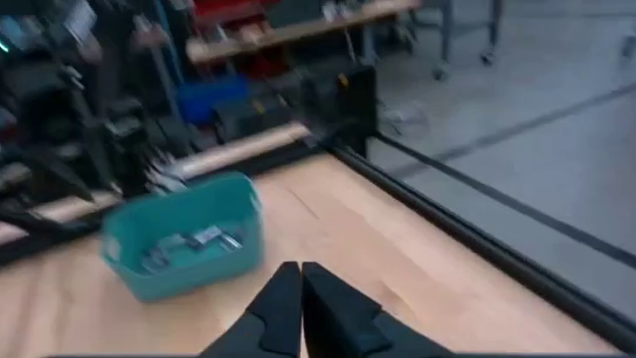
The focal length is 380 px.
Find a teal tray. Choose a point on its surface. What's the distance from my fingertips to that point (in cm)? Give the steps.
Where the fingertips would meet: pixel (303, 274), depth ~ 10.9 cm
Teal tray: pixel (218, 202), depth ~ 57.2 cm
Ahead = object depth - fingertip depth = 57.2 - 10.9 = 46.3 cm
Right of the fingertips ~ -8.3 cm
Down from the fingertips ~ -2.8 cm
Straight-line distance = sqrt(ahead**2 + right**2 + down**2) = sqrt(46.3**2 + (-8.3)**2 + (-2.8)**2) = 47.1 cm
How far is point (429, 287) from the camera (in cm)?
41.3
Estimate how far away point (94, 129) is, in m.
0.398
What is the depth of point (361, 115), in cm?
254.3
